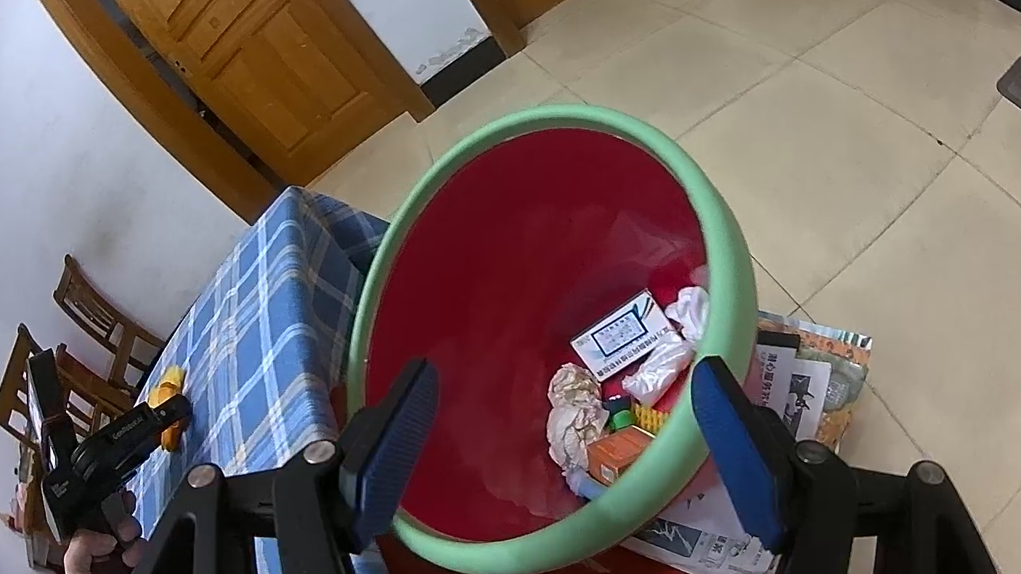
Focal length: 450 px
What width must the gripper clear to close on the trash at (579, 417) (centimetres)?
5.1 centimetres
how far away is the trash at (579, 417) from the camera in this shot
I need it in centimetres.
35.6 centimetres
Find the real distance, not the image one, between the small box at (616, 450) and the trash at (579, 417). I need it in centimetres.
4.7 centimetres
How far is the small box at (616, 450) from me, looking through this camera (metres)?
0.320 metres
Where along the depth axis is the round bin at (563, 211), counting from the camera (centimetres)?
31.7 centimetres
